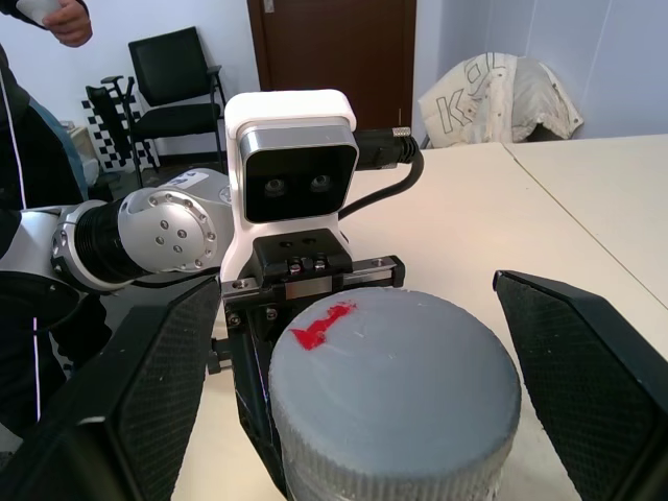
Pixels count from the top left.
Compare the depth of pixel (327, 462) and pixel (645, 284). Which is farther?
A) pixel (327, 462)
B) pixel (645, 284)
B)
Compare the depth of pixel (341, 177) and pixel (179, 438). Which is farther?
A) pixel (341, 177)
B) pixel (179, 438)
A)
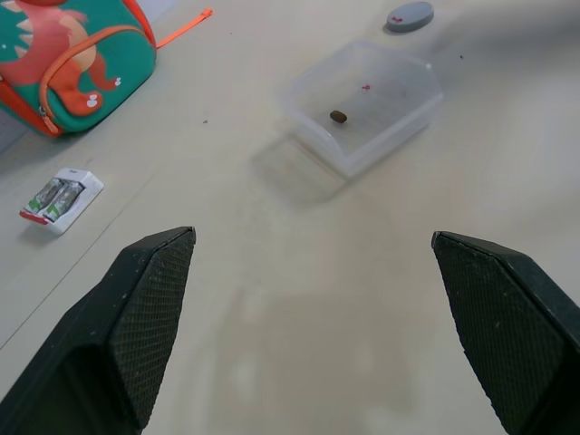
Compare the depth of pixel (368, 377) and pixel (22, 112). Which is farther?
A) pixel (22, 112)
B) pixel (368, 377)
A)
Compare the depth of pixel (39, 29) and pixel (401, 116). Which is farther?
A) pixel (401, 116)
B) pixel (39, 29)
B)
